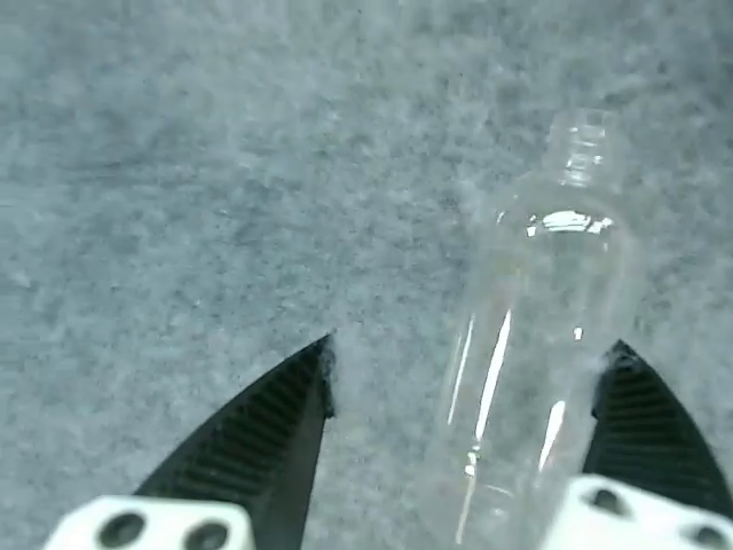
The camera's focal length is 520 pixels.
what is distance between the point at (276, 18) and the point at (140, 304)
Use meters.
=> Approx. 0.098m.
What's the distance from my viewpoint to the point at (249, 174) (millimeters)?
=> Approx. 159mm.
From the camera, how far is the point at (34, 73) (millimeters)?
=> Approx. 167mm.
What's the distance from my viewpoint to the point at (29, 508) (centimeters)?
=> Approx. 18.2cm.
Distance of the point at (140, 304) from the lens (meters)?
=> Approx. 0.168m.
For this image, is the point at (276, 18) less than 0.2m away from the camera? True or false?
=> True.
